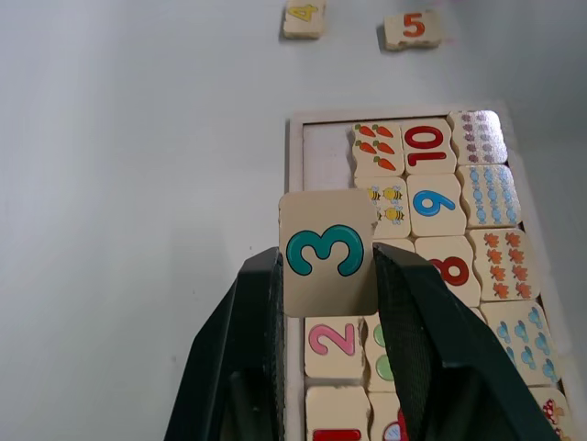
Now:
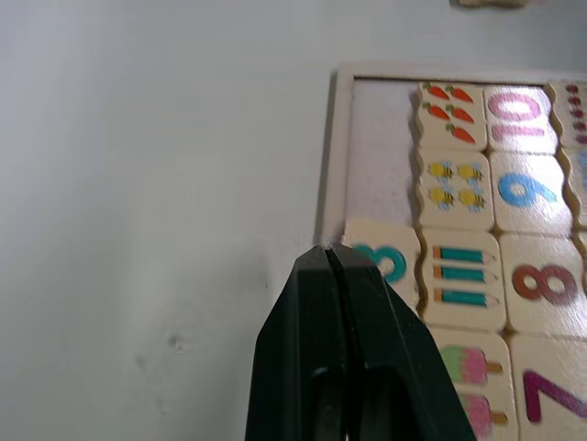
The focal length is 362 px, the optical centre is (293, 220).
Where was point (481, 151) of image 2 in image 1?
[400, 175]
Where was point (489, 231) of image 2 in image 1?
[407, 237]
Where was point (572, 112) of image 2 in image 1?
[466, 137]
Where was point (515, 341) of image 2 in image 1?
hidden
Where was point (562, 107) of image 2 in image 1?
[459, 133]
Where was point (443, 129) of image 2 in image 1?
[371, 161]
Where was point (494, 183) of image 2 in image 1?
[410, 200]
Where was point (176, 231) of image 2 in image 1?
[182, 263]
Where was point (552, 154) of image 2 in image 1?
[452, 172]
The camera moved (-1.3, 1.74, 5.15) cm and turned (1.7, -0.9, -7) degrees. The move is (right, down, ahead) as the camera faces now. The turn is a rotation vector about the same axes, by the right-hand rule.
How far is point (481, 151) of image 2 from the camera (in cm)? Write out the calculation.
Same point in image 1: (400, 175)
Lens distortion: small
Corrected for the turn = (400, 175) rotated by (-1.7, 0.9, 7) degrees = (410, 199)
Parallax in x = 410 - 481 = -71 px
Pixels from centre = 410 - 293 = 117 px
Depth = (focal length * move right - pixels from centre * move ahead) / parallax = (362 * (-1.3) - 117 * 5.15) / (-71) = (-470.6 - 602.55) / (-71) = -1073.15 / (-71) = 15.1 cm
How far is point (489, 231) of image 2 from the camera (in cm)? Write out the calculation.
Same point in image 1: (407, 237)
Lens distortion: small
Corrected for the turn = (407, 237) rotated by (-1.7, 0.9, 7) degrees = (410, 262)
Parallax in x = 410 - 489 = -79 px
Pixels from centre = 410 - 293 = 117 px
Depth = (focal length * move right - pixels from centre * move ahead) / parallax = (362 * (-1.3) - 117 * 5.15) / (-79) = (-470.6 - 602.55) / (-79) = -1073.15 / (-79) = 13.6 cm
